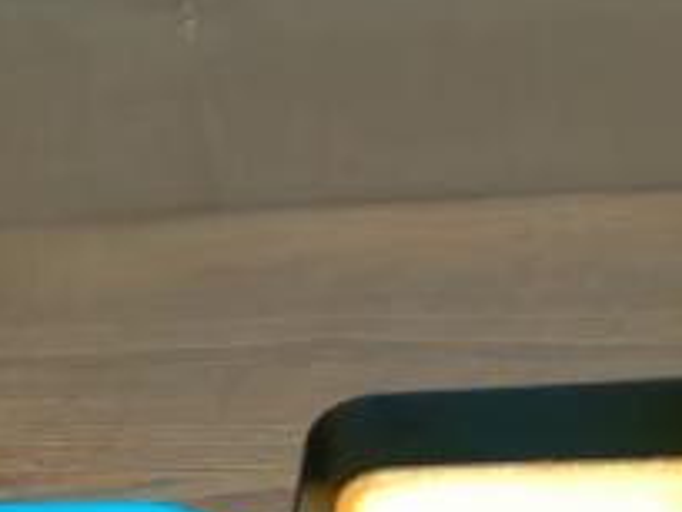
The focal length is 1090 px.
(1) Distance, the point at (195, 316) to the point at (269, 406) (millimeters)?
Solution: 96
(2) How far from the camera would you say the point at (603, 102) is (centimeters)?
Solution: 59.1
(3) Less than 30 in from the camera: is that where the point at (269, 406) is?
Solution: yes
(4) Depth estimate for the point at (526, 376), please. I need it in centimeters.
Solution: 45.9
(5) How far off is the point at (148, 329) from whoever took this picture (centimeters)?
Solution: 53.5
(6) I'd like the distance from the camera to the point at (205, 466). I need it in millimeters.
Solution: 430
